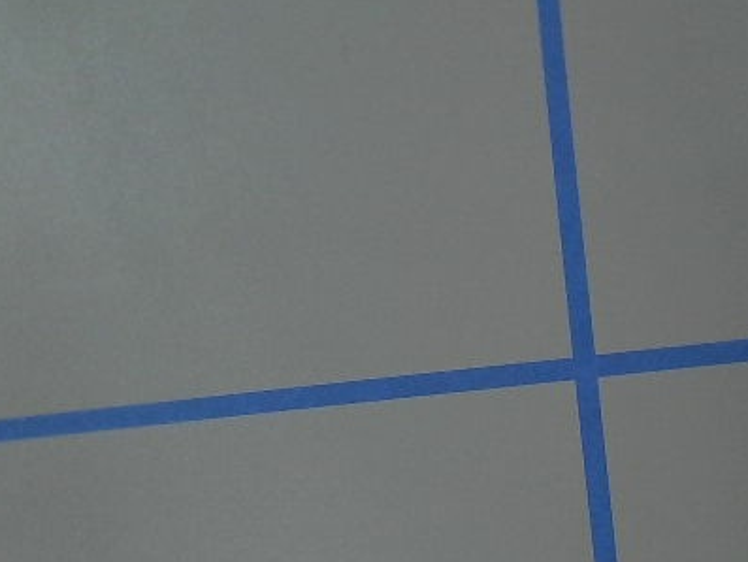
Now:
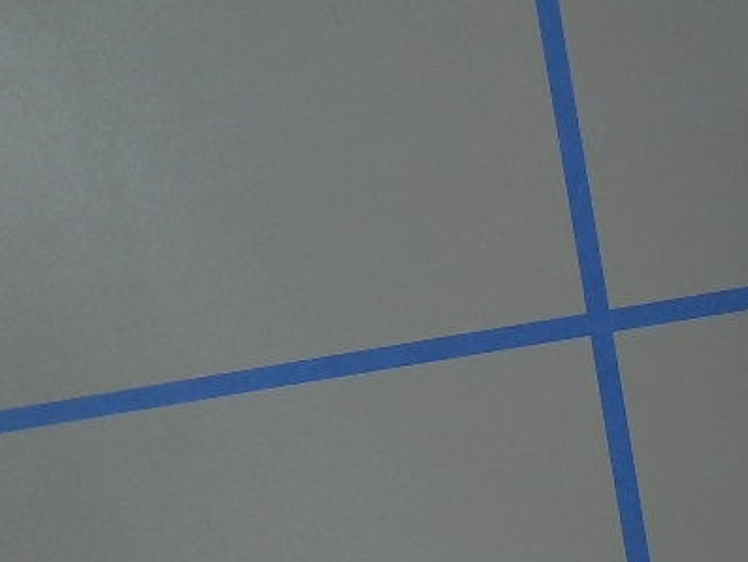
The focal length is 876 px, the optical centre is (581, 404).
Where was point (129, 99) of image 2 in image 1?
[133, 118]
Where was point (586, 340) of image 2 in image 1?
[571, 384]
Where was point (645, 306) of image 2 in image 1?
[631, 353]
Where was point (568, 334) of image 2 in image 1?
[553, 377]
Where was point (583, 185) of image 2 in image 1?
[577, 230]
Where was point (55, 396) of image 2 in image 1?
[42, 409]
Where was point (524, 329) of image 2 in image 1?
[511, 369]
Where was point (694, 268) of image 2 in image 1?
[682, 319]
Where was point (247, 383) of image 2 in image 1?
[233, 407]
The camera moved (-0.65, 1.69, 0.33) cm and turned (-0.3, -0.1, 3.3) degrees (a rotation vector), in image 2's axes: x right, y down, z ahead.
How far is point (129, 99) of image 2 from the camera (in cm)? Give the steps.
Same point in image 1: (133, 118)
Lens distortion: small
Corrected for the turn = (133, 118) rotated by (0.3, 0.1, -3.3) degrees = (118, 139)
Shift in y = 139 - 99 = 40 px
Pixels from centre = 139 - 404 = -265 px
Depth = (focal length × move down - pixels from centre × move ahead) / shift = (876 × 1.69 - (-265) × 0.33) / 40 = (1480.44 - (-87.45)) / 40 = 1567.89 / 40 = 39.2 cm
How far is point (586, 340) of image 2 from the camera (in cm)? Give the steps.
Same point in image 1: (571, 384)
Lens distortion: small
Corrected for the turn = (571, 384) rotated by (0.3, 0.1, -3.3) degrees = (571, 380)
Shift in y = 380 - 340 = 40 px
Pixels from centre = 380 - 404 = -24 px
Depth = (focal length × move down - pixels from centre × move ahead) / shift = (876 × 1.69 - (-24) × 0.33) / 40 = (1480.44 - (-7.92)) / 40 = 1488.36 / 40 = 37.2 cm
